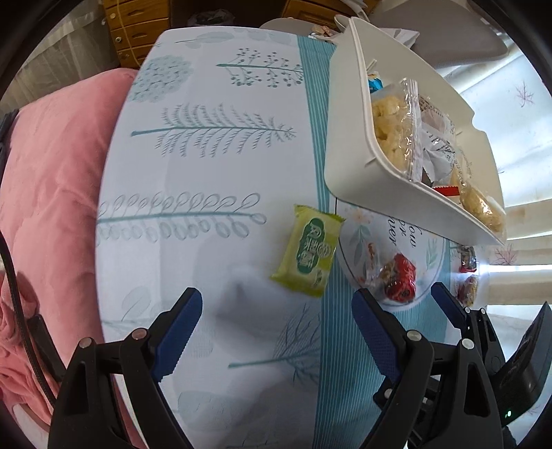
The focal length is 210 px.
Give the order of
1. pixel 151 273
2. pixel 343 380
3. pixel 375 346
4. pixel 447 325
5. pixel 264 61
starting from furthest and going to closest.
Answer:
1. pixel 447 325
2. pixel 264 61
3. pixel 343 380
4. pixel 151 273
5. pixel 375 346

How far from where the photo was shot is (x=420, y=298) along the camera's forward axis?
0.210m

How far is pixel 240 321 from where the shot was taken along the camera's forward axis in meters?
0.159

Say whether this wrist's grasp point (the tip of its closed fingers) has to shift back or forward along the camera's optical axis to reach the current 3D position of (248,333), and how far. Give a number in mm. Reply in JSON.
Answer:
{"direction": "forward", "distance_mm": 29}

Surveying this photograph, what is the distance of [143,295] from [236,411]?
0.136m

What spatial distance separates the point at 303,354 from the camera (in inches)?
6.62

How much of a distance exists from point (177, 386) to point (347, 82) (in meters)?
0.309

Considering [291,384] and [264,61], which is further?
[264,61]

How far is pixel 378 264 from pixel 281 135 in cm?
15.9

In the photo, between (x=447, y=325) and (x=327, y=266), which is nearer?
(x=327, y=266)

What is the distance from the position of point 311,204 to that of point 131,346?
16.7cm

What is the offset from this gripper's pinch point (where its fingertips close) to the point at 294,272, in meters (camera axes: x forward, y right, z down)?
(0.026, 0.015, -0.006)

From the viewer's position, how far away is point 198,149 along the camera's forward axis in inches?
6.55

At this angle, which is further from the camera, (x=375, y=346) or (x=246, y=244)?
(x=246, y=244)

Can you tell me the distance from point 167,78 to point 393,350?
0.290 metres

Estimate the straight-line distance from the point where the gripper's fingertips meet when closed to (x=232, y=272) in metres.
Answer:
0.046

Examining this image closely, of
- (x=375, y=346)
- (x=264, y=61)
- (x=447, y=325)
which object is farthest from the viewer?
(x=447, y=325)

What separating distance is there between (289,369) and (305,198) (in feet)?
0.508

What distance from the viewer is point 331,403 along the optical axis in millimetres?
168

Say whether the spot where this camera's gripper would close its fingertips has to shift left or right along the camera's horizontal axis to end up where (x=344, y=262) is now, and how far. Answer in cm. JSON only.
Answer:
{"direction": "right", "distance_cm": 6.4}

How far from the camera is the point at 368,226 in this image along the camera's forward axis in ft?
0.651

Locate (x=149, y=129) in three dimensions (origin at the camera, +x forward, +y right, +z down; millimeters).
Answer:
(157, -118, -99)

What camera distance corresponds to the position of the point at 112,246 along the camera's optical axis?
14.0cm

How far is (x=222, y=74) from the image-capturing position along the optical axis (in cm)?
18.1

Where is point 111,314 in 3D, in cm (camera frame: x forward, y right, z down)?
(13.2, -14.0, 6.8)

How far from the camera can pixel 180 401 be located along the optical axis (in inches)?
5.32

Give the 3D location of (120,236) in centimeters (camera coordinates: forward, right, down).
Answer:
(14.3, -12.8, 0.2)
